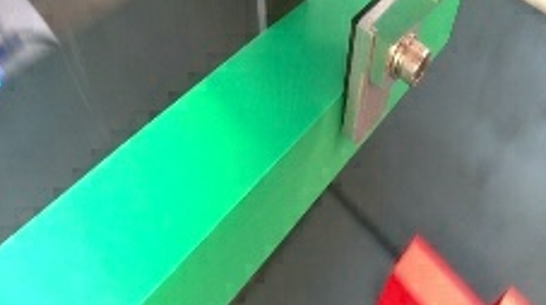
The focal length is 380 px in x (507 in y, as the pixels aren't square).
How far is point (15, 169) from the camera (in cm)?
23.8
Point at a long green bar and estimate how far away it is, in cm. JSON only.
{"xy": [102, 296], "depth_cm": 10.2}
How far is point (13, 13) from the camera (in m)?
0.48
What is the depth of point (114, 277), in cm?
10.5
